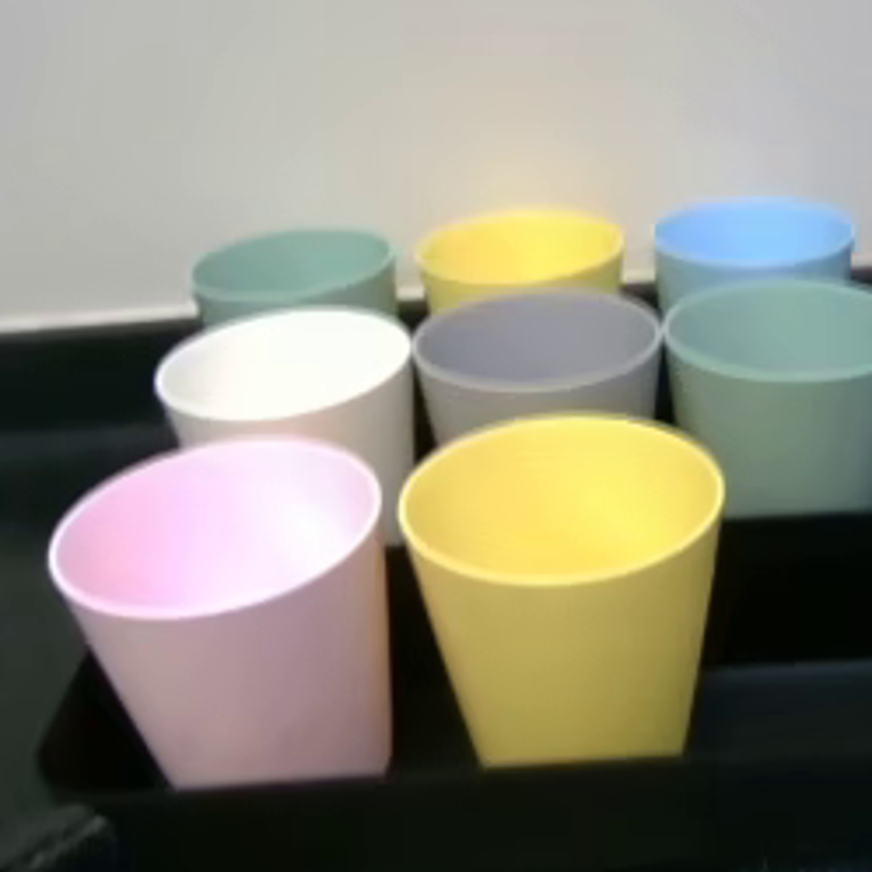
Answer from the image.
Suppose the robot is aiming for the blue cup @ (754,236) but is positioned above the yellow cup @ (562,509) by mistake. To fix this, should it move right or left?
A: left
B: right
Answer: B
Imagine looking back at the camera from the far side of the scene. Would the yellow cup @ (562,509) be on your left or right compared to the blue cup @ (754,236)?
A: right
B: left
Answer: A
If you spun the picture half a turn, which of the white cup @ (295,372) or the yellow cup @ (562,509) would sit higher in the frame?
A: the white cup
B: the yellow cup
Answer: B
